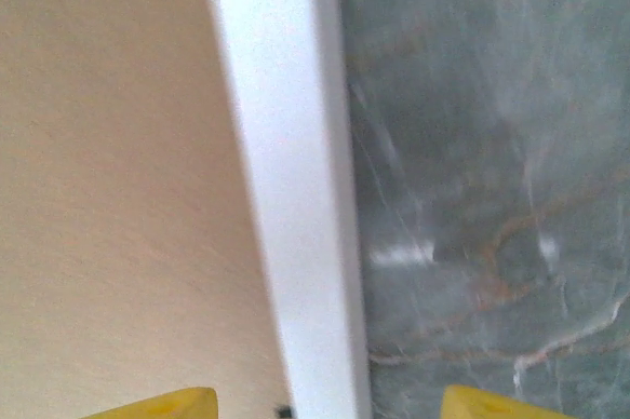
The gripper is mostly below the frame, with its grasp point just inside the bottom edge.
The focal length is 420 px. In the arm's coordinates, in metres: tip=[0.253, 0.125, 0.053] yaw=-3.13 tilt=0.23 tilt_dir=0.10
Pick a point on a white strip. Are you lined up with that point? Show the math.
White strip: pixel (282, 35)
Where the gripper would land: (344, 350)
Gap right in the picture ≈ -0.013 m
Gap up in the picture ≈ 0.073 m
Picture right, in the arm's axes = (cos(yaw), sin(yaw)) = (cos(-3.13), sin(-3.13)) = (-1.000, -0.012)
Picture up, in the arm's axes = (-sin(yaw), cos(yaw)) = (0.012, -1.000)
Move = gap right × picture right + gap up × picture up = -0.013 × (-1.000, -0.012) + 0.073 × (0.012, -1.000) = (0.014, -0.073) m
Goal = tip + move = (0.253, 0.125) + (0.014, -0.073) = (0.267, 0.052) m
Length of the move = √(0.014² + (-0.073)²) = 0.074 m
Lined up (within 0.02 m)? 0.074 ≥ 0.02, so no
